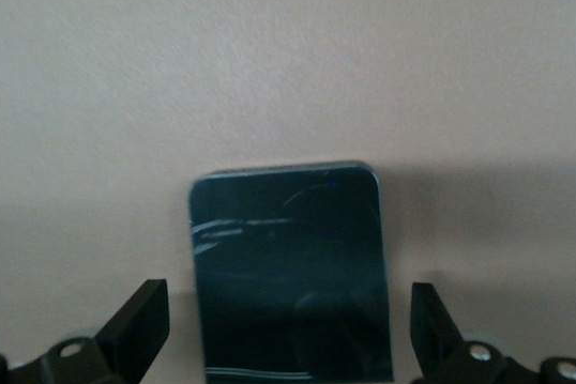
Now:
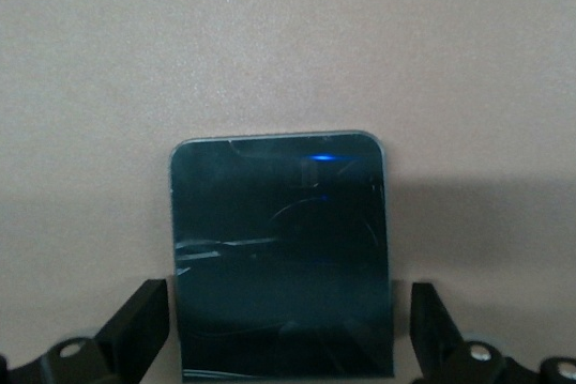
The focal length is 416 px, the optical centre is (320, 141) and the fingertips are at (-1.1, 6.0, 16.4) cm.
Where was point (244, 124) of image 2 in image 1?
[253, 156]
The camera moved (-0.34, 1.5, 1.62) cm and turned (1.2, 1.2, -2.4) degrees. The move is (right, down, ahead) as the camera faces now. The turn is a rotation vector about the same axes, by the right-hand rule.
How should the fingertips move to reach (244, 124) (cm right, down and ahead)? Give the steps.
Same point in image 1: (253, 156)
Lens distortion: small
With the camera's turn undone = (253, 156) rotated by (-1.2, -1.2, 2.4) degrees = (243, 162)
Parallax in y = 162 − 124 = 38 px
Pixels from centre = 162 − 141 = 21 px
Depth = (focal length × move down − pixels from centre × move ahead) / parallax = (416 × 1.5 − 21 × 1.62) / 38 = (624 − 34.02) / 38 = 589.98 / 38 = 15.5 cm
Right of the camera = (x − centre x) × depth / focal length = (244 − 320) × 15.5 / 416 = -2.8 cm
Down from the camera = (y − centre y) × depth / focal length = (124 − 141) × 15.5 / 416 = -0.6 cm
Offset = (right, down, depth) − fingertips = (-2.8, -0.6, 15.5) − (-1.1, 6.0, 16.4) = (-1.7, -6.6, -0.9) cm
Between the fingers? no
